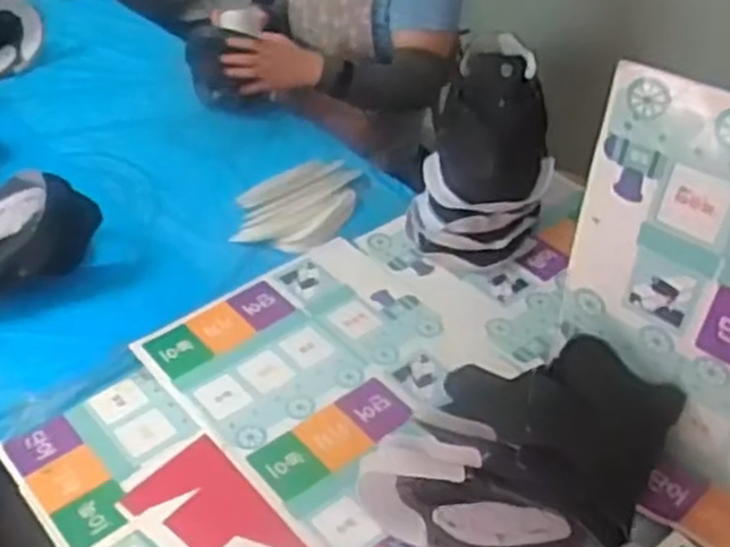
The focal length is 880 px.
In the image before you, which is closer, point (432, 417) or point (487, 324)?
point (432, 417)

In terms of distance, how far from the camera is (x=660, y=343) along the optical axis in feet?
3.20

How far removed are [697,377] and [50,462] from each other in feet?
2.59

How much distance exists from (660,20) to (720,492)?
4.473ft

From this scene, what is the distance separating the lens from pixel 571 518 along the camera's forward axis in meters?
0.94

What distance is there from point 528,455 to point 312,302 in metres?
0.47

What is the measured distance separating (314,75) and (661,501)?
3.243 feet

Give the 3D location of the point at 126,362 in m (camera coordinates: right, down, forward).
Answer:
(-0.339, 0.127, 1.226)

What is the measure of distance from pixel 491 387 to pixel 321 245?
485 millimetres

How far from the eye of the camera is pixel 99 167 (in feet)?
5.25

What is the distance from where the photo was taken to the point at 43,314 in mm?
1291

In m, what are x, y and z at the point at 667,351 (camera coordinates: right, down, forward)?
(0.329, 0.086, 0.972)

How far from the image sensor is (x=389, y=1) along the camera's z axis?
1776 mm

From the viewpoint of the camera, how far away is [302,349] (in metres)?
1.24

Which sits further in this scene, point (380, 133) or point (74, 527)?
point (380, 133)

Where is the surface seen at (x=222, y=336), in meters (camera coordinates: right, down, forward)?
(-0.206, 0.092, 1.261)

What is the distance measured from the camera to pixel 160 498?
3.419 feet

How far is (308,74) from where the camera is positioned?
1658 millimetres

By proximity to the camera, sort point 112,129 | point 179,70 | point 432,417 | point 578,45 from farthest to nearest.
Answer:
1. point 578,45
2. point 179,70
3. point 112,129
4. point 432,417

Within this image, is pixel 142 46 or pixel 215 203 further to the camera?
pixel 142 46

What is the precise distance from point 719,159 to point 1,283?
1014 millimetres

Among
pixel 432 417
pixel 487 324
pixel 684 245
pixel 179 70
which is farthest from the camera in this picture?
pixel 179 70

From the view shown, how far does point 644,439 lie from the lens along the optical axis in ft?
3.12
